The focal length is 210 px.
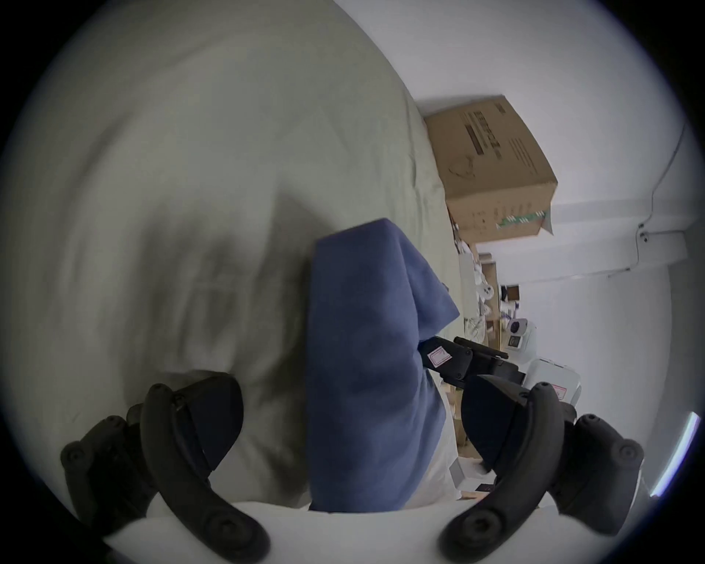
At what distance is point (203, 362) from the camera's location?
0.064m

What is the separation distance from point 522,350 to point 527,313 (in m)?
2.939

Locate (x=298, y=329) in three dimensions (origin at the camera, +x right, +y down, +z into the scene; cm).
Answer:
(-2.8, 2.4, 10.6)

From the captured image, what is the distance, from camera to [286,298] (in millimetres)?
102

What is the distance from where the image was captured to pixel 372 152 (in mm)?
206

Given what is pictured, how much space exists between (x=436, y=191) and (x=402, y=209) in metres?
0.371

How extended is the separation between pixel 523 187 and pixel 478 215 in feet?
0.848

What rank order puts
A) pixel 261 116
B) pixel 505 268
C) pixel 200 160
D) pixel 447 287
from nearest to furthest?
pixel 200 160, pixel 261 116, pixel 447 287, pixel 505 268

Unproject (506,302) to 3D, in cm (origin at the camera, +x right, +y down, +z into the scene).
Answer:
(188.8, 24.4, 212.4)

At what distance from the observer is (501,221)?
811 millimetres

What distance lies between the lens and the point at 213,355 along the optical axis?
0.068 metres

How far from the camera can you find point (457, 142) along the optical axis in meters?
0.730

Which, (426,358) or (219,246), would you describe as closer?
(219,246)

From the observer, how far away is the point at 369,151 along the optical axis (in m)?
0.200

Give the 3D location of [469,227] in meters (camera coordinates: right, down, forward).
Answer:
(0.582, -0.276, 0.919)

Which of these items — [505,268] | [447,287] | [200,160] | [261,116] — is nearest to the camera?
[200,160]

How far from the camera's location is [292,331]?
0.103 meters

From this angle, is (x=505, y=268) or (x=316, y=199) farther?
(x=505, y=268)

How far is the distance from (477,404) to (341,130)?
22.0 centimetres

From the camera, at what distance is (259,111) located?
0.288 feet

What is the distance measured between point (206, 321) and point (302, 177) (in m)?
0.097

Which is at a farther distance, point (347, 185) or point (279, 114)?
point (347, 185)

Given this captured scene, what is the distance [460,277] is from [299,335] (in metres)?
0.856
